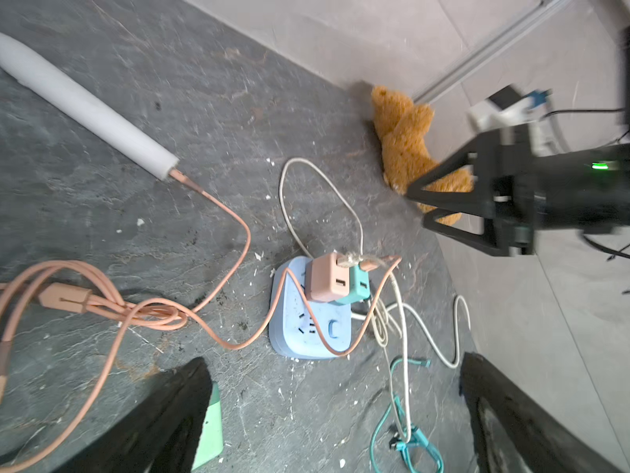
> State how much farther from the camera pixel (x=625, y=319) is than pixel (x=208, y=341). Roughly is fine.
Looks like 20 cm.
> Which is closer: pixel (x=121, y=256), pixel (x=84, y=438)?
Pixel (x=84, y=438) is the nearer one.
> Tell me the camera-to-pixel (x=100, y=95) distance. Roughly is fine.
About 25 cm.
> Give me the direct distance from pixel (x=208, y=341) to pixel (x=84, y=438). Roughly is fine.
approx 9 cm
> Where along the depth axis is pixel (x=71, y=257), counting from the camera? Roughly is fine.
That's 21 cm.
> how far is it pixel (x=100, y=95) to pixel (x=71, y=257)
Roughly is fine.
It's about 14 cm.
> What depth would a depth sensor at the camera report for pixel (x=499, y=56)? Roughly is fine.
Close to 57 cm.
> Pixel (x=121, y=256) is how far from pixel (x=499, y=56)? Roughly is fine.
It's about 80 cm.
